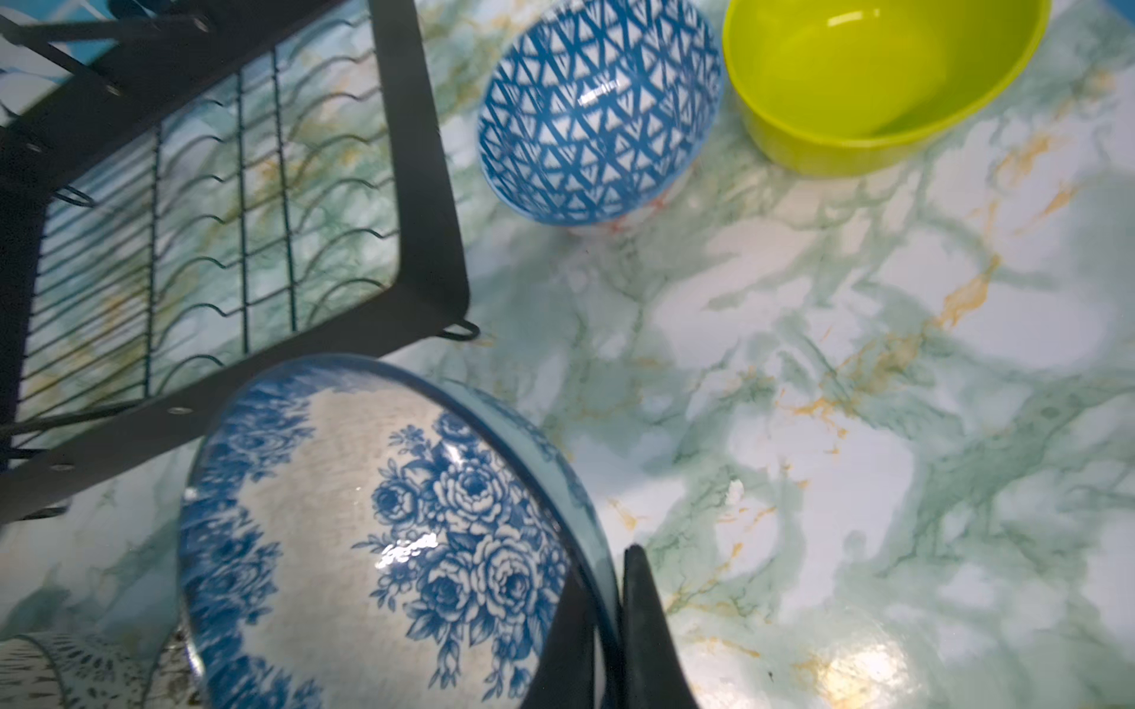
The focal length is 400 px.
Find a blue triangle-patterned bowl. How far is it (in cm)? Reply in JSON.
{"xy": [600, 107], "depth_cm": 21.7}
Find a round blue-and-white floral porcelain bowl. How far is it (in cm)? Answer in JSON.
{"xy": [392, 527], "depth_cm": 12.6}
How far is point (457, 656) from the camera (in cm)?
11.7
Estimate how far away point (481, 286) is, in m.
0.230
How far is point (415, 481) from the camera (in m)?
0.123
